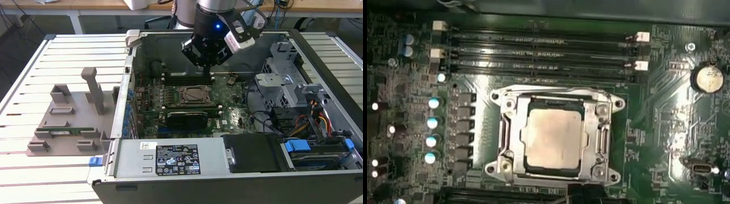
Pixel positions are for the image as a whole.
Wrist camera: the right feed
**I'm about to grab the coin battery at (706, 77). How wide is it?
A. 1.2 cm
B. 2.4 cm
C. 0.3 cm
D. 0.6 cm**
B

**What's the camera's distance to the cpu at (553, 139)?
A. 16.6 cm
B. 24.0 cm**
B

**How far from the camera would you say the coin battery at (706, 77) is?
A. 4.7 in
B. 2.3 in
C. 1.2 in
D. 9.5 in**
D

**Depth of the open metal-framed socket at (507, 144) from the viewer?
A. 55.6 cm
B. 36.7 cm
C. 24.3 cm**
C

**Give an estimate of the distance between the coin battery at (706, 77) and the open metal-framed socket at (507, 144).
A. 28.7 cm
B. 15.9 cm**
B

